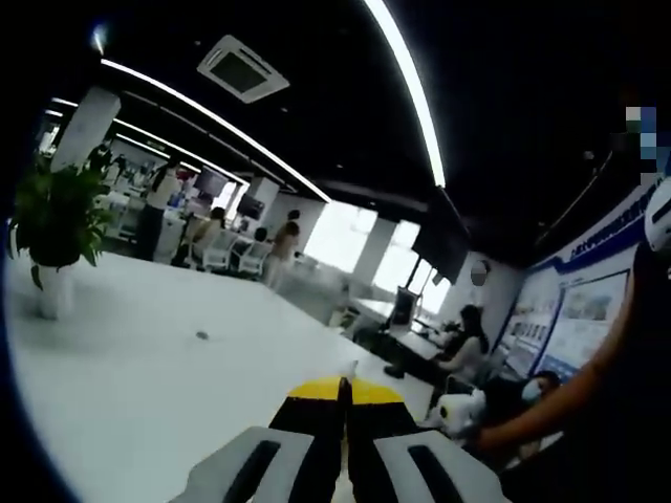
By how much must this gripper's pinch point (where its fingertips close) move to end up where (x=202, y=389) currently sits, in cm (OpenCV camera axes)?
(-28.5, 17.9, 20.7)

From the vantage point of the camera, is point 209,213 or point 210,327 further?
point 209,213

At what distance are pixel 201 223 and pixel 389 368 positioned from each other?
2.794m

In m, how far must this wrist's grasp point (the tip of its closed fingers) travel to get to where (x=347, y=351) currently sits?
0.837

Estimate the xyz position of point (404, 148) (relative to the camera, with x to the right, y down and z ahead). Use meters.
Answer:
(0.821, -1.805, 2.739)

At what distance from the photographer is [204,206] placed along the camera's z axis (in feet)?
8.929

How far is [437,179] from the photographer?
7.691ft

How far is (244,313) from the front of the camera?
801 mm

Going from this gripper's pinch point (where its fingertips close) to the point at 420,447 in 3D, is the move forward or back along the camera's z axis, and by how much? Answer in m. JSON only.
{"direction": "back", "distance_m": 0.077}

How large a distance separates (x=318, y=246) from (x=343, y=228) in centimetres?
77.8

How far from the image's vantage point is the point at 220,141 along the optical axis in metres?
3.702

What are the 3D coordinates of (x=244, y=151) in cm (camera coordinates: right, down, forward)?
(-239.4, -289.3, 424.5)

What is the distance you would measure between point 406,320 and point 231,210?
5.695m

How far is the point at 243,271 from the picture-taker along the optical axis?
3.072 m

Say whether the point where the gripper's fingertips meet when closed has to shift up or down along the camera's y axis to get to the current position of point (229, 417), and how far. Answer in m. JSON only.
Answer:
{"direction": "down", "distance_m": 0.212}

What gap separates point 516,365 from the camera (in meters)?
2.177

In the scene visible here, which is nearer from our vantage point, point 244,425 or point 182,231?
point 244,425

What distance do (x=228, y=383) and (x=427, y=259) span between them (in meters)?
0.958

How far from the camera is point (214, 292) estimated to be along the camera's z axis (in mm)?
830

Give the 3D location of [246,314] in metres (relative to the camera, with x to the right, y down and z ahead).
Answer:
(-0.392, 0.159, 0.804)

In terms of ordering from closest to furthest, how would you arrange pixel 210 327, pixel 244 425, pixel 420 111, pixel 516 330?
pixel 244 425 → pixel 210 327 → pixel 420 111 → pixel 516 330

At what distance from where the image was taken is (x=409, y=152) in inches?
109.48

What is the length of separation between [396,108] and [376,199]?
2.739 m

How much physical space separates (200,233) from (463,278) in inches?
188.09

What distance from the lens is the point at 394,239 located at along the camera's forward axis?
16.626 feet

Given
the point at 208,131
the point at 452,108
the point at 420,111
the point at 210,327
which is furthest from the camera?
the point at 208,131

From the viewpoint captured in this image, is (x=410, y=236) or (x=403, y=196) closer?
(x=403, y=196)
